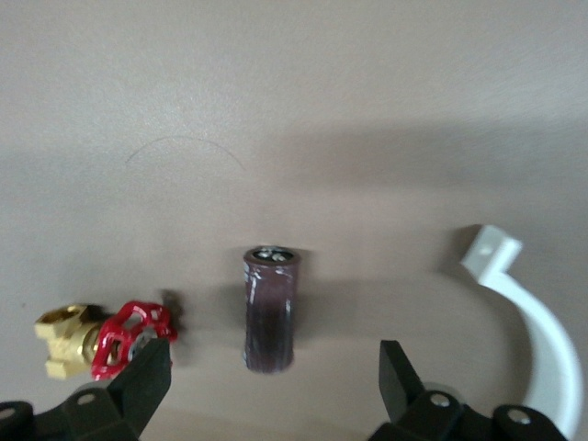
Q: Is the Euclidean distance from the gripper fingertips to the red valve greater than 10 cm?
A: no
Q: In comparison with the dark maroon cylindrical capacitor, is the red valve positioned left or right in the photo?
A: left
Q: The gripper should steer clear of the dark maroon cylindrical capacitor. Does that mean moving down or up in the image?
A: down
